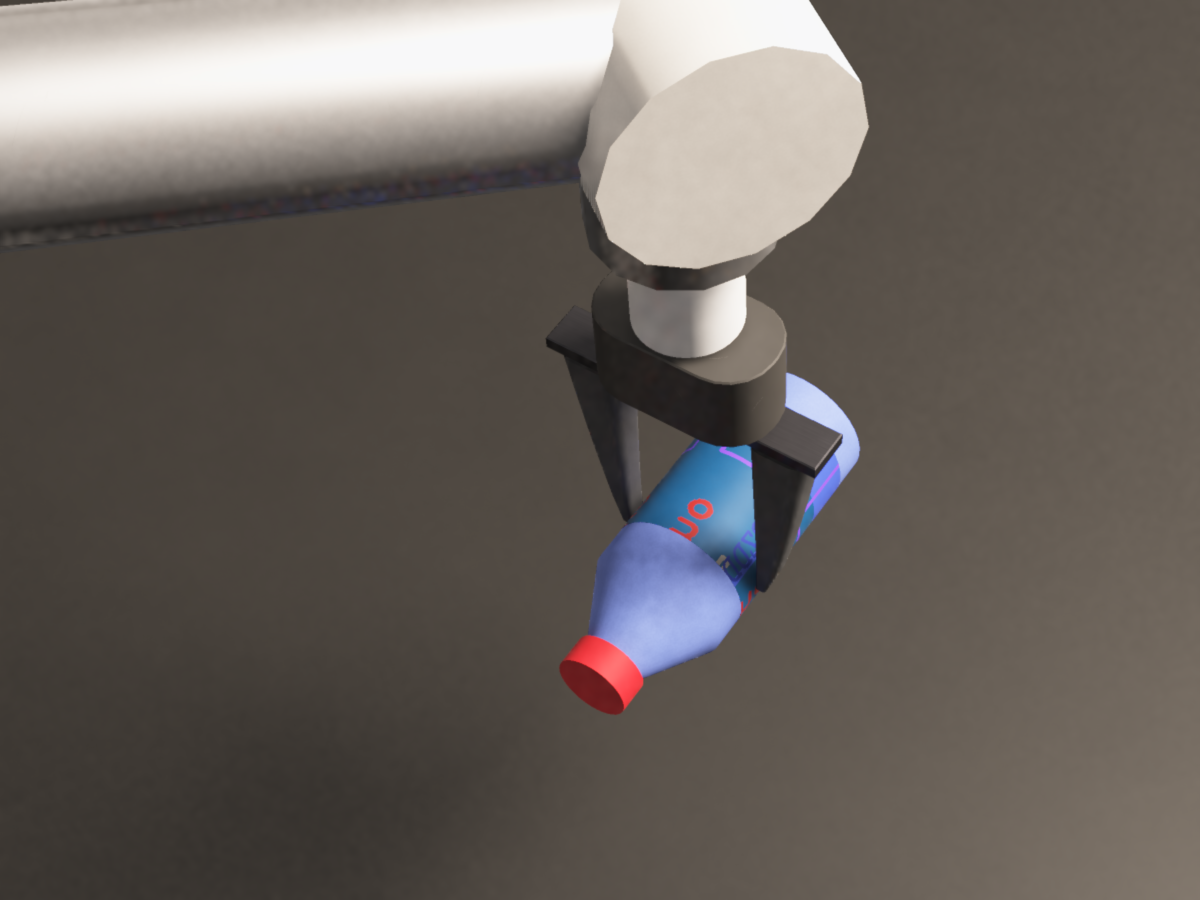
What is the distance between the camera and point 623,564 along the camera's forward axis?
2.999 ft

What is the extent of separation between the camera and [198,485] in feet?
4.09

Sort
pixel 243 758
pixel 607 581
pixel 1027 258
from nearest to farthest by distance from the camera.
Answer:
pixel 607 581 < pixel 243 758 < pixel 1027 258

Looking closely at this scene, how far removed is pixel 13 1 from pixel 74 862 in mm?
615

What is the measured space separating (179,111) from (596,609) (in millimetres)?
330

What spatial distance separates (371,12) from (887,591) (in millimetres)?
609

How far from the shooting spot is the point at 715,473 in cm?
93.1

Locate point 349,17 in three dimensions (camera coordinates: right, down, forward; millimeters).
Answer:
(-70, -121, 669)

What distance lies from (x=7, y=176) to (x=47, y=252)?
0.73m

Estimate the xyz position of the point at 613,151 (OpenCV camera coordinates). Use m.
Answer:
(0.004, -0.086, 0.686)

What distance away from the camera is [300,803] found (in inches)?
44.40

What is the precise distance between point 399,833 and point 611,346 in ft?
1.21

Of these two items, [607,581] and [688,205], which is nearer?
[688,205]

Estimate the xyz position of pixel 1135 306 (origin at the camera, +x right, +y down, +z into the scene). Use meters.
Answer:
(0.300, -0.080, 1.336)

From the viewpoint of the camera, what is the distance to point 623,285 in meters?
0.84

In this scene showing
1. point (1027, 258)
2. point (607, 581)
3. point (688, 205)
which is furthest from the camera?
point (1027, 258)

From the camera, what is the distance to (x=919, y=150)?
1.41 meters

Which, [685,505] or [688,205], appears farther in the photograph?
[685,505]

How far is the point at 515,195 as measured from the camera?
54.46 inches

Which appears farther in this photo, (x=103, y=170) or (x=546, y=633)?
(x=546, y=633)

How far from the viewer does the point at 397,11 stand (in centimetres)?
67.5

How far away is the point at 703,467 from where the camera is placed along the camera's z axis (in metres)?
0.94

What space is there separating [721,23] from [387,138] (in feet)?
0.33
